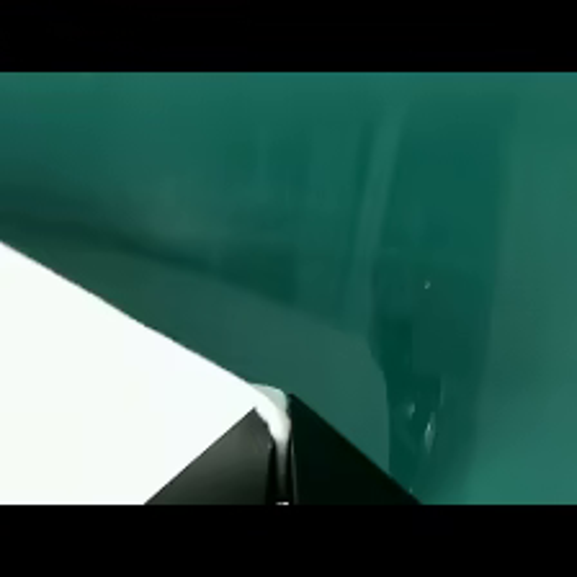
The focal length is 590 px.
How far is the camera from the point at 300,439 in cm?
13.4

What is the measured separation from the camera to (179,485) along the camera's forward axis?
0.11 metres

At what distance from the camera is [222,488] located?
0.11 meters

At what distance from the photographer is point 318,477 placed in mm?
114

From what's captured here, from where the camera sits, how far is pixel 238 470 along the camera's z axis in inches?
4.63

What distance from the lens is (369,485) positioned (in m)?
0.11

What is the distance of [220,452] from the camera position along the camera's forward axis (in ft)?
0.42
